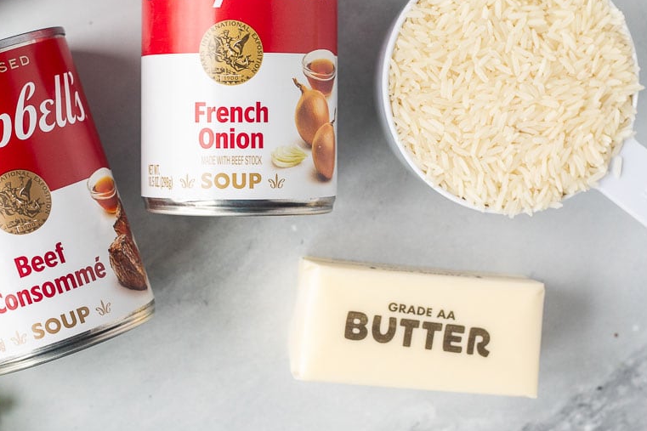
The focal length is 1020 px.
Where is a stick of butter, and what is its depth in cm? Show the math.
Pixel: (415, 327)
Endpoints: (292, 317), (537, 340)
Size in pixels = √((537 − 292)² + (340 − 317)²) = 246 px
Real size ≈ 9.2 cm
Depth = focal length × real size ÷ size in pixels = 1020 × 9.2 ÷ 246 = 38.1 cm
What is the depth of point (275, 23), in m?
0.340
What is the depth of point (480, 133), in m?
0.363
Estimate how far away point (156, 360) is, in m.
0.410
